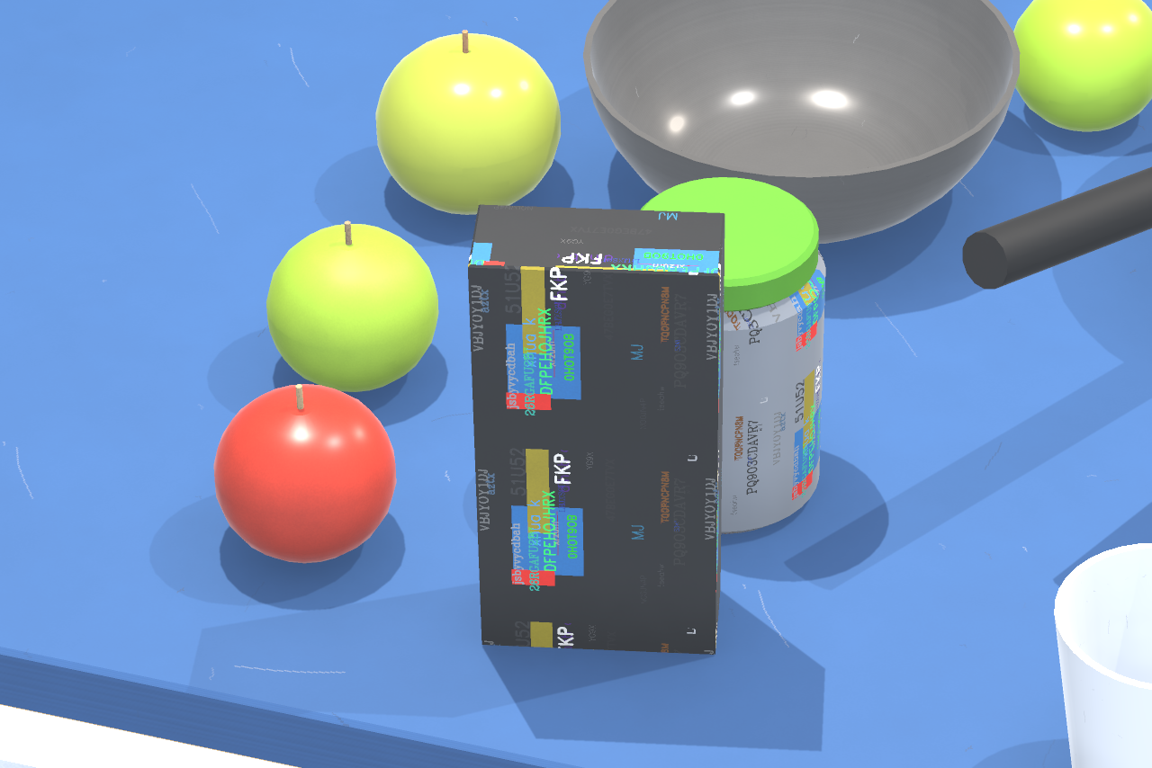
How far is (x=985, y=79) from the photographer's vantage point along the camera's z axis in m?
1.688

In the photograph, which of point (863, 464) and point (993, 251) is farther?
point (863, 464)

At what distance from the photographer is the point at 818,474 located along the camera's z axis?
1529 mm

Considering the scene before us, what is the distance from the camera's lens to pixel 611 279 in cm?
135.6

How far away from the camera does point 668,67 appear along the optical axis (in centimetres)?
172.3

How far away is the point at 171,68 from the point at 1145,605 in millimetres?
595

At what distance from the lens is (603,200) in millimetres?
1696

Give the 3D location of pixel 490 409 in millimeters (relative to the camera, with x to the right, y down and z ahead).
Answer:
(-30, 9, 1396)

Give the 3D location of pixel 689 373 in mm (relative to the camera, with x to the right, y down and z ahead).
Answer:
(40, -4, 1379)

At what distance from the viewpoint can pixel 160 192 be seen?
170.5cm

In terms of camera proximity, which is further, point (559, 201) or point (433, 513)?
point (559, 201)

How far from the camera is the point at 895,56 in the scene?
5.676ft

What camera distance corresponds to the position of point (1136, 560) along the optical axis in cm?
138.3

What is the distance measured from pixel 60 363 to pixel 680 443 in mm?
327

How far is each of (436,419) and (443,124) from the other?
140 mm

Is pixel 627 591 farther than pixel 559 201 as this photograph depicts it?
No

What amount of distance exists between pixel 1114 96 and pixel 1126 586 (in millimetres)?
370
